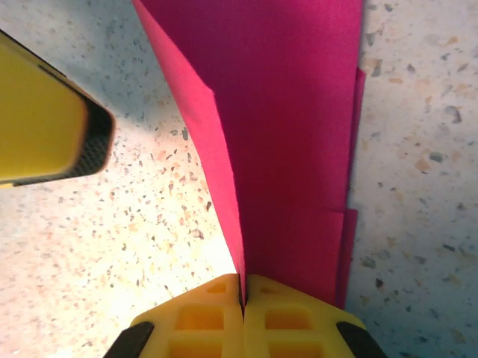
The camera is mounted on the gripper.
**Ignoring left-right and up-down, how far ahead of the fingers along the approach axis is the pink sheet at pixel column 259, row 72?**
around 2.8 centimetres

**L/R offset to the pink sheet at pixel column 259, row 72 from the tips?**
right by 0.5 centimetres

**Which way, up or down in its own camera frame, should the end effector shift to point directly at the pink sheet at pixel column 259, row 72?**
up

